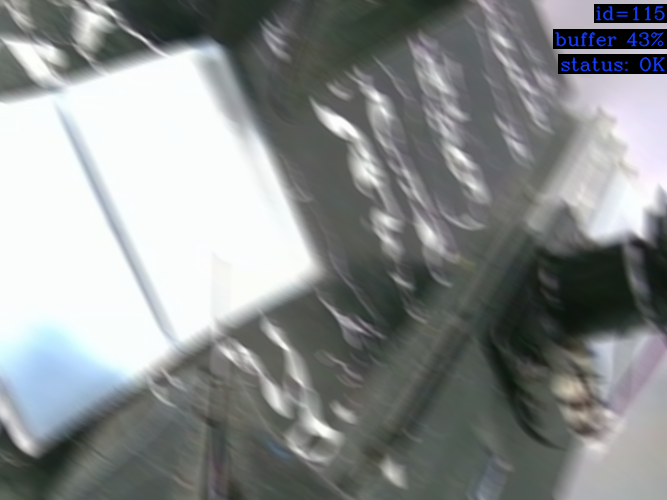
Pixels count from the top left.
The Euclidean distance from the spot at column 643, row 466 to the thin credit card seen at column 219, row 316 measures 46.1 cm.
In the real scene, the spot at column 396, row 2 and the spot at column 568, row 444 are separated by 32.6 cm, point to point.
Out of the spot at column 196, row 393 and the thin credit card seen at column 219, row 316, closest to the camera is the spot at column 196, row 393.
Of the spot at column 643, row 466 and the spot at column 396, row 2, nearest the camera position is the spot at column 396, row 2.
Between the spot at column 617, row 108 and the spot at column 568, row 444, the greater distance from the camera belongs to the spot at column 617, row 108.
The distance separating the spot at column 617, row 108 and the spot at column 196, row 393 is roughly 67.7 cm.
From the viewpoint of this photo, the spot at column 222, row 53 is 27.9 cm away.
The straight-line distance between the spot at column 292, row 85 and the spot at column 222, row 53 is 4.7 cm.
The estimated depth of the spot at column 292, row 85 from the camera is 24.8 cm.
